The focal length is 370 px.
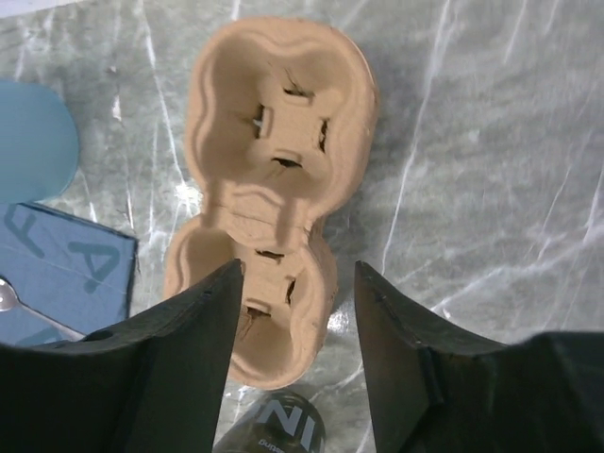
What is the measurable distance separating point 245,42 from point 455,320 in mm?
225

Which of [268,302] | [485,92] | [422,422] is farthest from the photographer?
[268,302]

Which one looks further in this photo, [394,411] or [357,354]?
[357,354]

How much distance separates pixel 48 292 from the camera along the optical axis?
13.90 inches

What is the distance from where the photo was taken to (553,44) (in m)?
0.222

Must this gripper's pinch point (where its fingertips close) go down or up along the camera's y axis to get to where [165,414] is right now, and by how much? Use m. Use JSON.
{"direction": "down", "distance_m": 0.021}

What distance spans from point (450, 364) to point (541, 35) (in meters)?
0.251

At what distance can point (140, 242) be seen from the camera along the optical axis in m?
0.321

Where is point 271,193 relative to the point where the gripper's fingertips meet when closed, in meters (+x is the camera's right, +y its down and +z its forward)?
(-0.016, -0.036, 0.063)

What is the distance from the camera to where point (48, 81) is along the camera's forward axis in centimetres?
32.2

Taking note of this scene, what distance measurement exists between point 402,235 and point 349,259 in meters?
0.042

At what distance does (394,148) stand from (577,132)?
11.1cm

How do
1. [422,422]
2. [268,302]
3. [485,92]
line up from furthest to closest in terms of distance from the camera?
[268,302] → [485,92] → [422,422]

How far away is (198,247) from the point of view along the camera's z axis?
23.7cm

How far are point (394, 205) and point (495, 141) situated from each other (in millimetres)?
77

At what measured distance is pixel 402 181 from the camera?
0.842 feet

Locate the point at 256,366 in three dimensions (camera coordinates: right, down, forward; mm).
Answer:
(-33, 90, 233)

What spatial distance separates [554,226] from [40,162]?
1.262 feet

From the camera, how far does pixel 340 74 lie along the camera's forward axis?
203 millimetres

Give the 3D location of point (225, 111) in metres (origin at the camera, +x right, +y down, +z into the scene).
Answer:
(-0.050, -0.067, 0.221)

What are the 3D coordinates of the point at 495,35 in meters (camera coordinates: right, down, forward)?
(0.117, -0.118, 0.229)

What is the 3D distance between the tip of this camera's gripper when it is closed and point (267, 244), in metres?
0.072

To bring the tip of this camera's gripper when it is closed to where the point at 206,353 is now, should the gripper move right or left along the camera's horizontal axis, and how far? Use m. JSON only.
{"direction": "left", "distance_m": 0.024}

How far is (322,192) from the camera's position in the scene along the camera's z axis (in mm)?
210

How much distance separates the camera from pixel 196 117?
213 mm

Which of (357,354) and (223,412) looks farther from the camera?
(223,412)
